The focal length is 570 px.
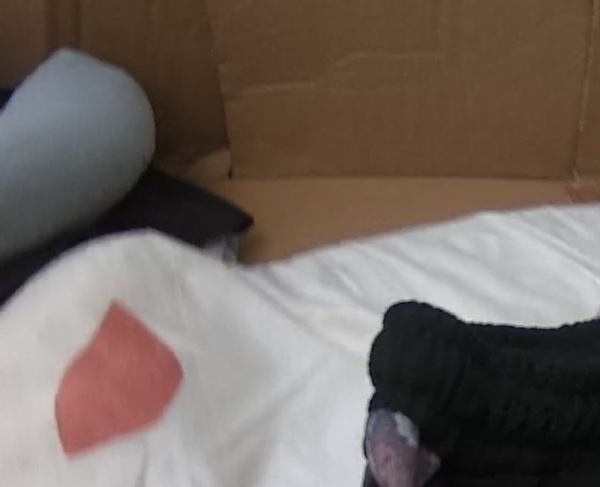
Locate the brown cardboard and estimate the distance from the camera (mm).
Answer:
(478, 62), 420 mm

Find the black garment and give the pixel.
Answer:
(592, 389)

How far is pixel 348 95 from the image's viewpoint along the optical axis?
45.4cm

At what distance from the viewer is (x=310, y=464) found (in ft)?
0.80

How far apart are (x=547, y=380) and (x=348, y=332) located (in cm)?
15.5

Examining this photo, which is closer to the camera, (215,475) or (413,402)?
(413,402)

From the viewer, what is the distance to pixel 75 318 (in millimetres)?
262

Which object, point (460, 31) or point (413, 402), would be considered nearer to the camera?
point (413, 402)

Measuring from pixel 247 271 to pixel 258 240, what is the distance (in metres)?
0.09

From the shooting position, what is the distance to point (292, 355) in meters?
0.29

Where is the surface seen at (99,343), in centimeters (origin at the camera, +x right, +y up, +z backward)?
(-9.7, -4.4, -25.7)

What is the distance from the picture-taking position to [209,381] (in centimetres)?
26.6

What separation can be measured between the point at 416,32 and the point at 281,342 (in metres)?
0.27

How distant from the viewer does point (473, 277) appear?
0.34 m

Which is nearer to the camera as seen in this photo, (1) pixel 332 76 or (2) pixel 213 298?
(2) pixel 213 298

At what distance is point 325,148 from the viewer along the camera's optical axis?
484mm

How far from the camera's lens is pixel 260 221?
0.45 m

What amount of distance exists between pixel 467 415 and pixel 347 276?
19.8 cm

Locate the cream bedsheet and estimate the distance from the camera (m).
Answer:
(288, 343), 0.294 m

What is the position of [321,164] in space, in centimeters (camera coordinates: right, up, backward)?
(1.8, 6.9, -49.1)
